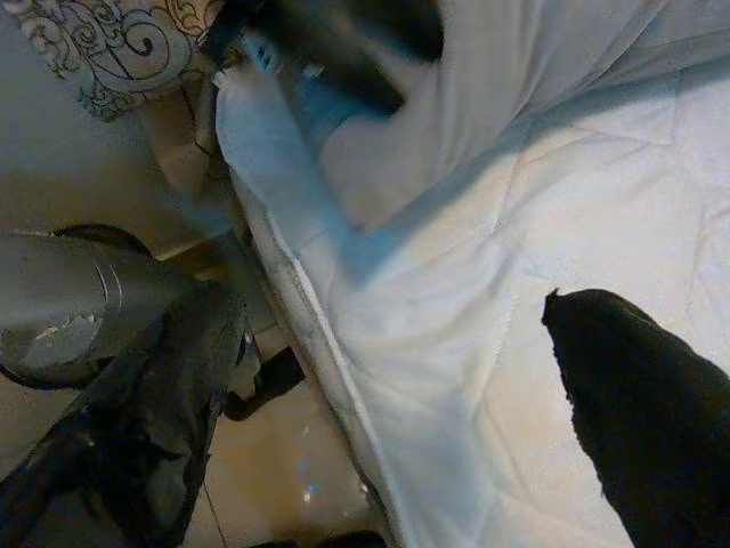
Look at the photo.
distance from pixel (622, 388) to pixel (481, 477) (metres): 0.188
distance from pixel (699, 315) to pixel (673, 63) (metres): 0.145
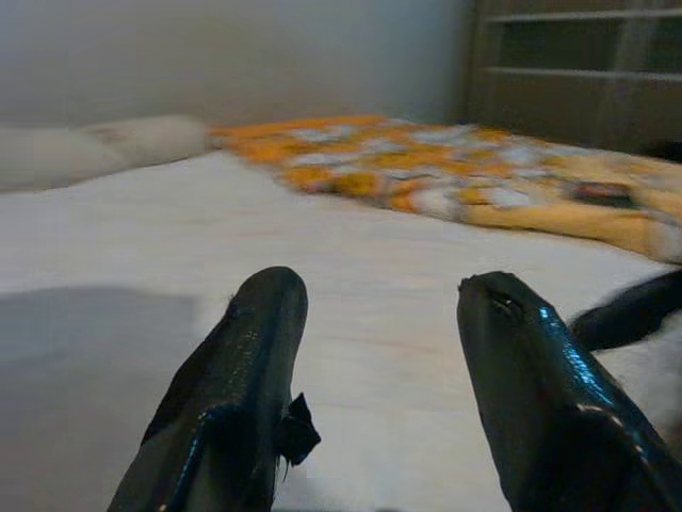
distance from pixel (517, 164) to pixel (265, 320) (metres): 1.183
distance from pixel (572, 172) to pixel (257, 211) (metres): 0.778
